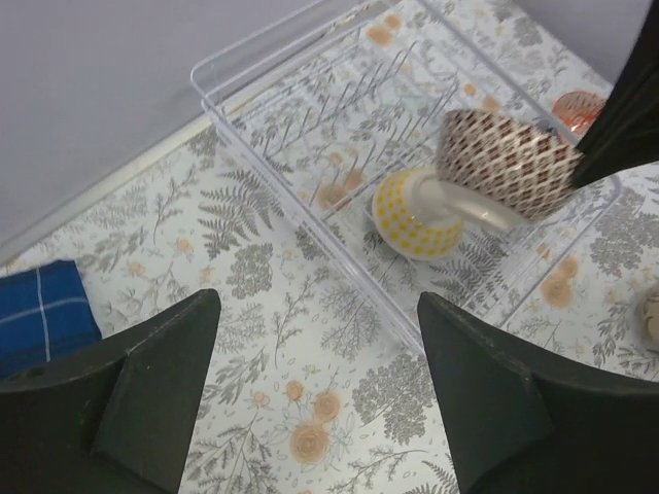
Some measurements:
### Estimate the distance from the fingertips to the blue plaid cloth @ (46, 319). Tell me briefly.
Looks like 37.4 centimetres.

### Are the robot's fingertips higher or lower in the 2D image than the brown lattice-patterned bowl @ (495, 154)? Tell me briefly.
In the 2D image, the robot's fingertips appear lower than the brown lattice-patterned bowl @ (495, 154).

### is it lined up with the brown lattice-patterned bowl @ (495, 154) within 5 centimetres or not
no

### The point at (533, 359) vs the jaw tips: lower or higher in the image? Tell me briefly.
In the image, the point at (533, 359) appears lower than the jaw tips.

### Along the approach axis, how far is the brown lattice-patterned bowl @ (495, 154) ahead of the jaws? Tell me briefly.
13.5 centimetres from the fingertips.

